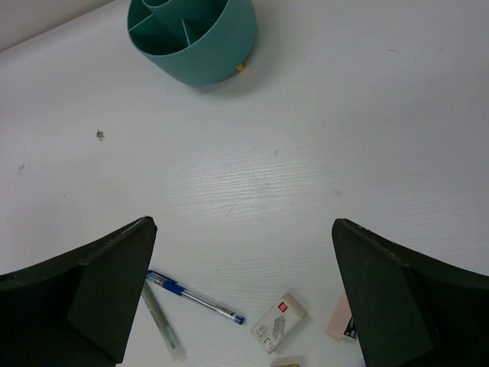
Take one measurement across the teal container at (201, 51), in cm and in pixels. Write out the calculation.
Real size ≈ 14.9 cm
Edges: (132, 42), (254, 42)
Apparent size = 254 - 132 = 122 px
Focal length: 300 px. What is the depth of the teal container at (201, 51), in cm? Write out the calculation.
Depth = focal length * real size / apparent size = 300 * 14.9 / 122 = 36.6 cm
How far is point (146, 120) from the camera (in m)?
0.455
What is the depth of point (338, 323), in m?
0.280
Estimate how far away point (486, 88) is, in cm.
28.7
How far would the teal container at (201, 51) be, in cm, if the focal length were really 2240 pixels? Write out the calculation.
Depth = focal length * real size / apparent size = 2240 * 14.9 / 122 = 273.6 cm
